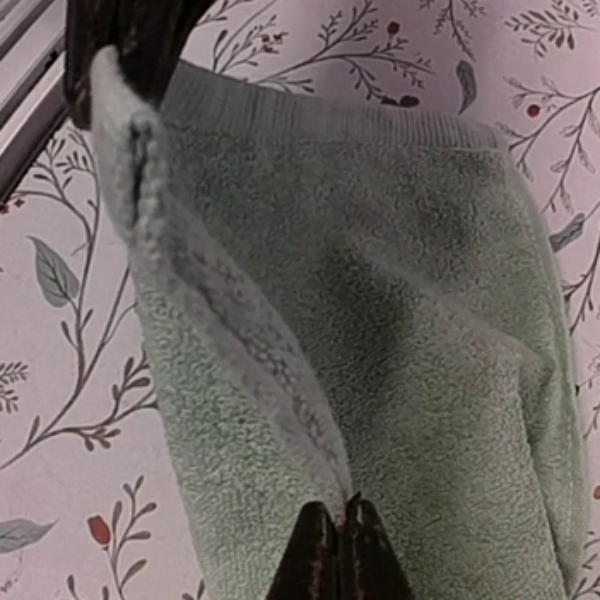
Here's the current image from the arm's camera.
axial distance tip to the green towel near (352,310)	100 millimeters
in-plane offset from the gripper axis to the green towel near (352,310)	right 6 millimeters, down 20 millimeters
